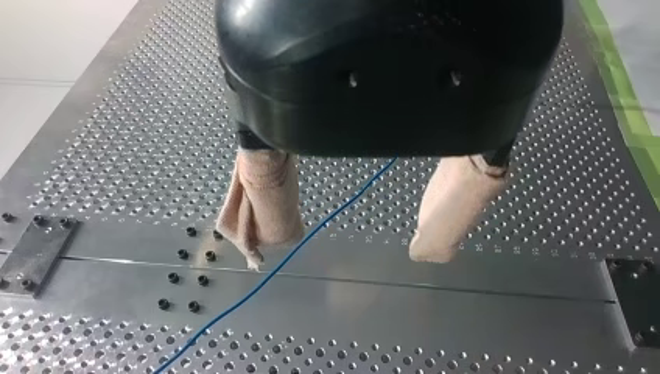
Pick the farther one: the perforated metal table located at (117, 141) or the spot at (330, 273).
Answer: perforated metal table located at (117, 141)
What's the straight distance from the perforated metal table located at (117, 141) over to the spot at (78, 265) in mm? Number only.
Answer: 198
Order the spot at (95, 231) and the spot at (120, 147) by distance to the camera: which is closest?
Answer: spot at (95, 231)
